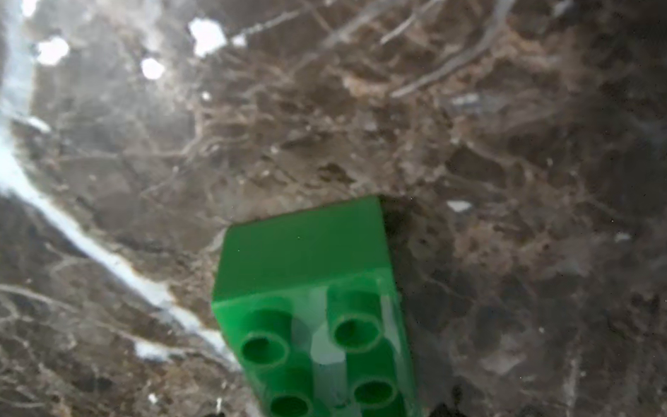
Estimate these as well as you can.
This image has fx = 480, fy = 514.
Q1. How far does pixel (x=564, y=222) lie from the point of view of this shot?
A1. In this image, the depth of pixel (x=564, y=222) is roughly 4.0 inches.

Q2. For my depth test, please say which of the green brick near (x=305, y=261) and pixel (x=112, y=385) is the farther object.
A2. Seen from the camera, of the green brick near (x=305, y=261) and pixel (x=112, y=385) the further one is pixel (x=112, y=385).

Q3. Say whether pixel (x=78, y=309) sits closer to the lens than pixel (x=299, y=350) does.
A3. Nope.

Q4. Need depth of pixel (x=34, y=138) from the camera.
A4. The depth of pixel (x=34, y=138) is 3.3 inches.

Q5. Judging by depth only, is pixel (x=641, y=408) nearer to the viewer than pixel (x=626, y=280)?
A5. Nope.

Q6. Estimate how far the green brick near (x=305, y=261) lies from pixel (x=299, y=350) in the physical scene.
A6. Going straight from pixel (x=299, y=350) to the green brick near (x=305, y=261) covers 0.6 inches.

